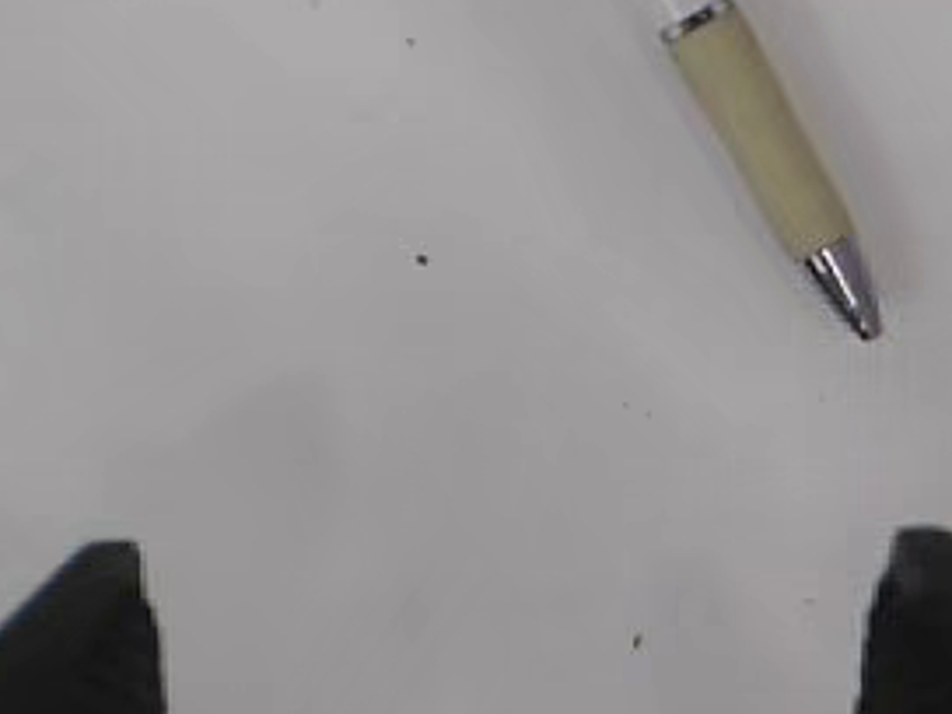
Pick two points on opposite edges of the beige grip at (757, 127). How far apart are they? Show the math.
Physical size ≈ 3.7 cm
Opposite edges: (704, 26), (821, 249)
Size in pixels = √((821 - 704)² + (249 - 26)²) = 252 px
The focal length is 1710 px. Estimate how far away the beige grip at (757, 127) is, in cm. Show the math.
Distance = focal length × physical size / size in pixels = 1710 × 3.7 / 252 = 25.1 cm
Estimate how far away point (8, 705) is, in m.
0.09
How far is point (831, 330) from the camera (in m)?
0.26
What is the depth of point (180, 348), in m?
0.26
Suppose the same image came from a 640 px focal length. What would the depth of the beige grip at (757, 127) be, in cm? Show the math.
Distance = focal length × physical size / size in pixels = 640 × 3.7 / 252 = 9.4 cm
